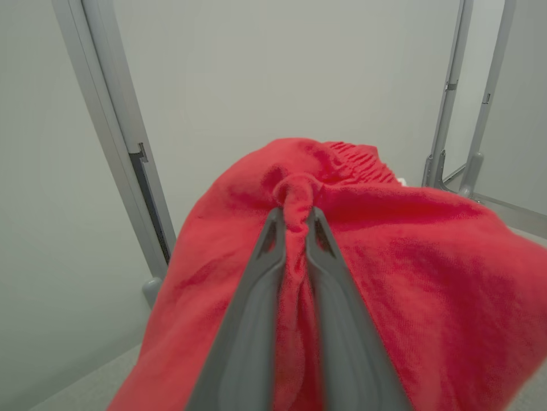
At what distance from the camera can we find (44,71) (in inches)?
14.47

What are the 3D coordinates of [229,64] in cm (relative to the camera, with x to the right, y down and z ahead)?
(-7.7, -24.8, 49.1)

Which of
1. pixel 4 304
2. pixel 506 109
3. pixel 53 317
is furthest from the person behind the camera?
pixel 506 109

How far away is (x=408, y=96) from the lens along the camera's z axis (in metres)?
0.806

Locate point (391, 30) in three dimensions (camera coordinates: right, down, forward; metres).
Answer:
(0.299, -0.447, 0.664)

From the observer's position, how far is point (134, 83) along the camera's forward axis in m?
0.430

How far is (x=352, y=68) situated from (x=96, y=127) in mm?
542

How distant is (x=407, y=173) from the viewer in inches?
37.81

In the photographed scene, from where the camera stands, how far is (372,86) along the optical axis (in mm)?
704

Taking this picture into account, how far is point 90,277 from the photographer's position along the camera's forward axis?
496mm

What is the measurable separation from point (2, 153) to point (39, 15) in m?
0.179

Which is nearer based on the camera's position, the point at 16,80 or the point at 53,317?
the point at 16,80

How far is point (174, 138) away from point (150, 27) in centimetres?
16.7

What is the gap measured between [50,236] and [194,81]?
0.323 metres

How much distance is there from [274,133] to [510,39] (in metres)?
0.670

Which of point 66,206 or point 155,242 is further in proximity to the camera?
point 155,242

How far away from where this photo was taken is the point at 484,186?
806 millimetres

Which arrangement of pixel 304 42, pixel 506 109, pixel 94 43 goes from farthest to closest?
pixel 506 109 → pixel 304 42 → pixel 94 43

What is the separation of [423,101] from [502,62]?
23.6cm

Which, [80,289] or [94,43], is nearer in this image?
[94,43]

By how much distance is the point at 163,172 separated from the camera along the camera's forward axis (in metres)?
0.504

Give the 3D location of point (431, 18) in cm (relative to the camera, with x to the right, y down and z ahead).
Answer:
(45.1, -53.9, 73.0)

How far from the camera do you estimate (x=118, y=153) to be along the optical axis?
0.454m
